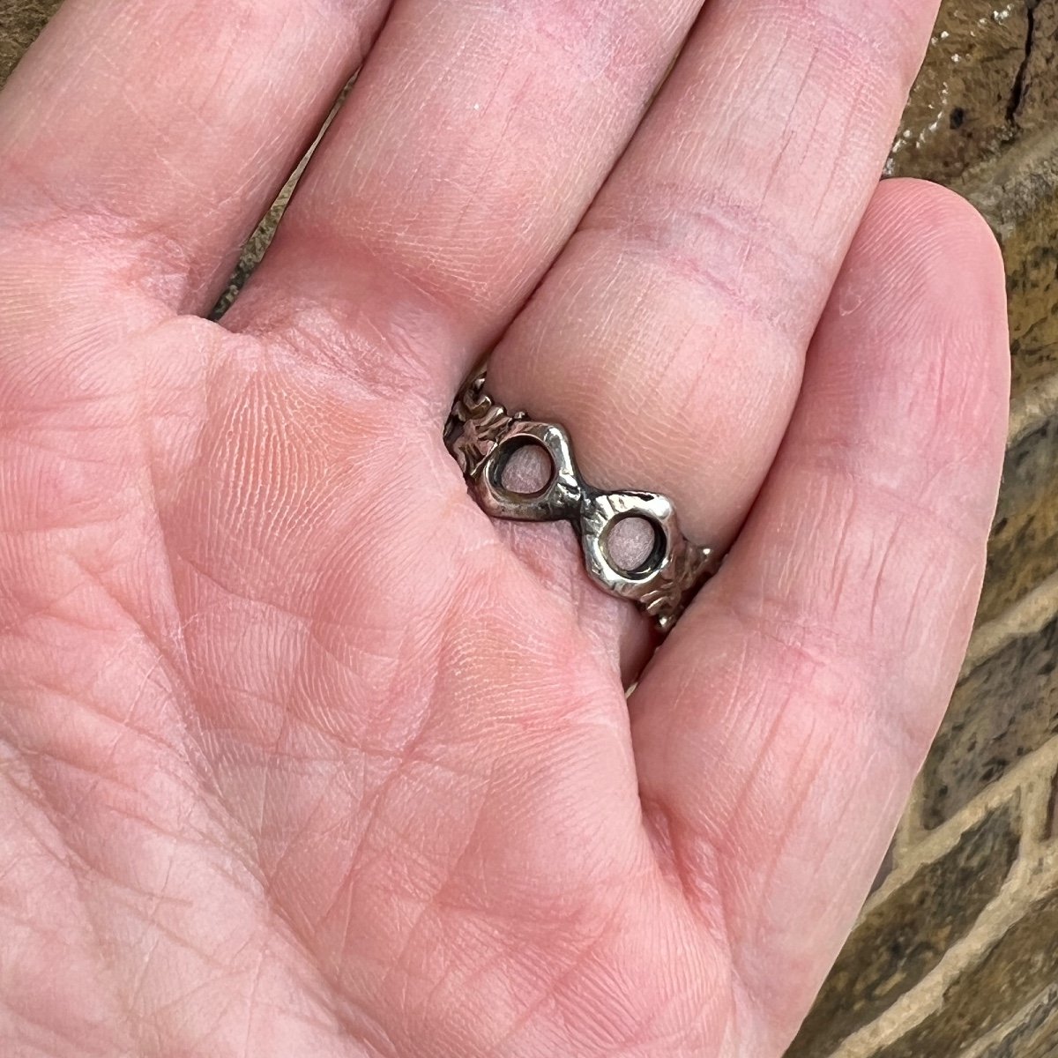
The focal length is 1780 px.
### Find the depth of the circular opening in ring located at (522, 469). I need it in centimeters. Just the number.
11.9

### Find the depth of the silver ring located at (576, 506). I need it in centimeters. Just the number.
11.8

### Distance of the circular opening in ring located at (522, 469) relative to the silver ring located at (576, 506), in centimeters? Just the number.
0.4

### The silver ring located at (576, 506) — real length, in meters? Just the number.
0.020

